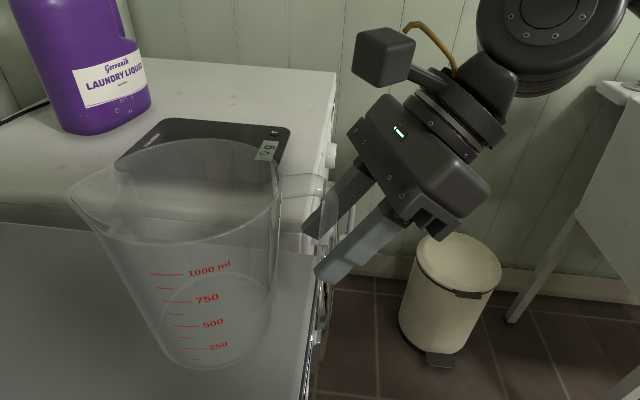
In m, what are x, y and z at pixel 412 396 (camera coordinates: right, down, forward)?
(0.286, 0.608, 1.091)

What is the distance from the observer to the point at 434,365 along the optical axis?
3.702 feet

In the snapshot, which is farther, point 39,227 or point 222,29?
point 222,29

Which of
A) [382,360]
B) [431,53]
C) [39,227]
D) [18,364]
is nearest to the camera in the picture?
[18,364]

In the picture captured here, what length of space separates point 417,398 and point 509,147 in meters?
0.82

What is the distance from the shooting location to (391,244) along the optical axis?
137.2 cm

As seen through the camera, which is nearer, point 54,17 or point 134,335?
point 134,335

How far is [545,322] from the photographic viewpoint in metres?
1.33

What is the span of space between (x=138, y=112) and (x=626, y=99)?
1.08 meters

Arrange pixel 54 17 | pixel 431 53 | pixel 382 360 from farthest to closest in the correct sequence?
pixel 382 360 → pixel 431 53 → pixel 54 17

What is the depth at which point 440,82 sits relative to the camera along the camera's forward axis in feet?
0.69

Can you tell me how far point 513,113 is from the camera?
102.3cm

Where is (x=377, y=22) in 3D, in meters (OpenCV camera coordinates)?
(0.150, -0.462, 0.917)

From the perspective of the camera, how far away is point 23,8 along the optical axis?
455 mm

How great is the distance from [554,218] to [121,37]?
135.1 centimetres

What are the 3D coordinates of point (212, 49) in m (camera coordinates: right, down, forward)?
(-0.305, -0.427, 1.000)

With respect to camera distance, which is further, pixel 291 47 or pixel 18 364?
pixel 291 47

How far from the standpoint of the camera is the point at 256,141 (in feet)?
1.78

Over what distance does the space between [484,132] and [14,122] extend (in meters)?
0.73

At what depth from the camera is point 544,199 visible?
46.58 inches

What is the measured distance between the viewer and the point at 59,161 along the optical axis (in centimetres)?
50.5

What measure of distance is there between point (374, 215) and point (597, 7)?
0.539 ft

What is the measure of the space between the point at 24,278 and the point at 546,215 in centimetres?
138.6
